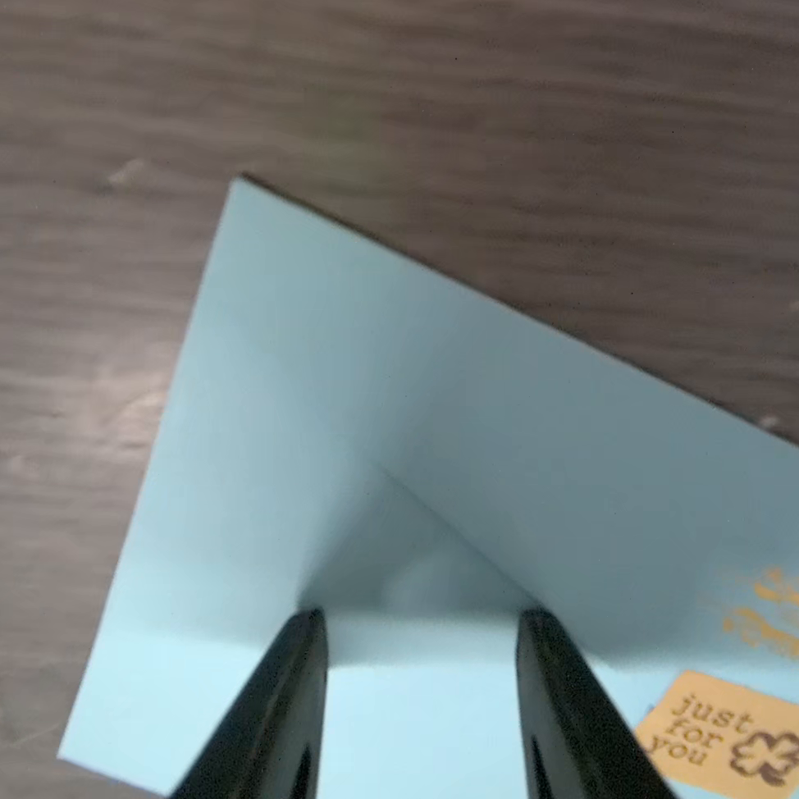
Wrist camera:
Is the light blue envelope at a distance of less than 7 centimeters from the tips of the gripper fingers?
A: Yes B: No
A
